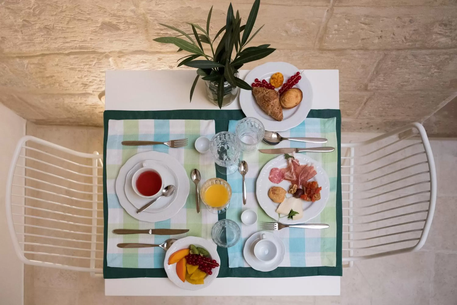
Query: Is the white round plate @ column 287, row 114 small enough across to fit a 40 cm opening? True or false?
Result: True.
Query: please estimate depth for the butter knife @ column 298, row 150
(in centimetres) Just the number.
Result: 113.1
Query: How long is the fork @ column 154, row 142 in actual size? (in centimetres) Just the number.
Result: 19.1
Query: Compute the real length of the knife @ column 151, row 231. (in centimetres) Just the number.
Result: 21.7
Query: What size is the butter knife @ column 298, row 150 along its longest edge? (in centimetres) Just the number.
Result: 22.3
